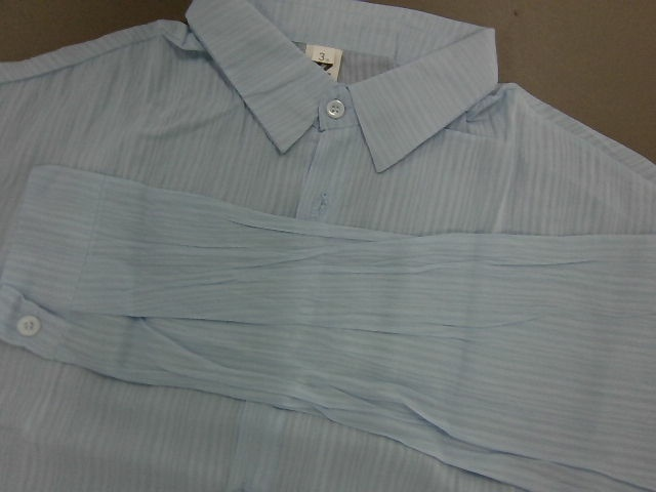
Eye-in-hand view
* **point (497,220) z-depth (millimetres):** 312
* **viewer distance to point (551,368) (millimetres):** 297
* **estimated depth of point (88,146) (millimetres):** 317
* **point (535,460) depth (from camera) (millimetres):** 287
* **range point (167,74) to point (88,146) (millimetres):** 72
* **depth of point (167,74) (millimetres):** 326
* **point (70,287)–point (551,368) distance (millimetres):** 308
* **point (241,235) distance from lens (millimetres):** 308
